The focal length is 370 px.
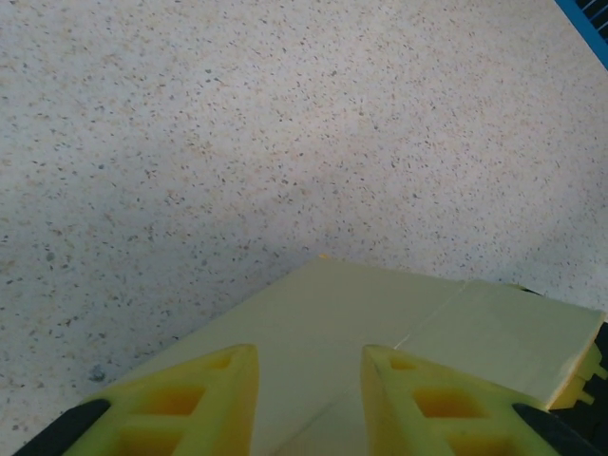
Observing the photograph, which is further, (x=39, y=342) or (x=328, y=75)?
(x=328, y=75)

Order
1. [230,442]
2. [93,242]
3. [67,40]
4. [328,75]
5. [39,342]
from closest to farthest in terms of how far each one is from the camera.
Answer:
1. [230,442]
2. [39,342]
3. [93,242]
4. [67,40]
5. [328,75]

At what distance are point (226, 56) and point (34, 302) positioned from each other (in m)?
0.22

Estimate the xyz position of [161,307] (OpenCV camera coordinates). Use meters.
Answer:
(-0.085, 0.048, 0.220)

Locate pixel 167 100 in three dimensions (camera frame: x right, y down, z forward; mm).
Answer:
(-98, -92, 265)

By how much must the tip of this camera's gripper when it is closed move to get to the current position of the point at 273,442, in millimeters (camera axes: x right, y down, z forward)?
(-10, 26, 10)

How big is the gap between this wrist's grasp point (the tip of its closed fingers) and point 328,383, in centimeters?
3.1

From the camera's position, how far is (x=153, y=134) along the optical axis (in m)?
0.25

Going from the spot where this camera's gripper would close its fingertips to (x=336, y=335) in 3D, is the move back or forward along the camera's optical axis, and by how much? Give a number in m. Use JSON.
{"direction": "forward", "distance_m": 0.052}

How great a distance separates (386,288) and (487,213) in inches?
8.19

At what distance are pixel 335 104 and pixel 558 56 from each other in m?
0.34

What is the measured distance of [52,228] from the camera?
21.5 centimetres

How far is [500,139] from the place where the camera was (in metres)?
0.37

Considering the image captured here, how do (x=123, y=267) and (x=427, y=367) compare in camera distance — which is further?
(x=123, y=267)

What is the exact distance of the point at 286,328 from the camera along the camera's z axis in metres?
0.16

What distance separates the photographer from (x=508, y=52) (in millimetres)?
421

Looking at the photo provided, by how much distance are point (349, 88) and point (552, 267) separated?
24.3cm

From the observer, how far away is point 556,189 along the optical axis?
0.37 metres

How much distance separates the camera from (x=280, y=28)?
32.2 centimetres

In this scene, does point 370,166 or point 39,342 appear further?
point 370,166

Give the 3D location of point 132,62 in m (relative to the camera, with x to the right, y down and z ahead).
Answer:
(-0.124, -0.120, 0.266)

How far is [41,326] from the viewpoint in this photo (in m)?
0.20

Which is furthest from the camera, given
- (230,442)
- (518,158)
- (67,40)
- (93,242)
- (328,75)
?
(518,158)

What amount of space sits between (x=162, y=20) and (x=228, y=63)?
0.195ft

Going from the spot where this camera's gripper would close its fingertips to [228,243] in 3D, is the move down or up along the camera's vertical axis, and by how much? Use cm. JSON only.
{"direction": "up", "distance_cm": 2.4}

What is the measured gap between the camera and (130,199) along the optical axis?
0.769ft

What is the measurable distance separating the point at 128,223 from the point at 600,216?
1.444 ft
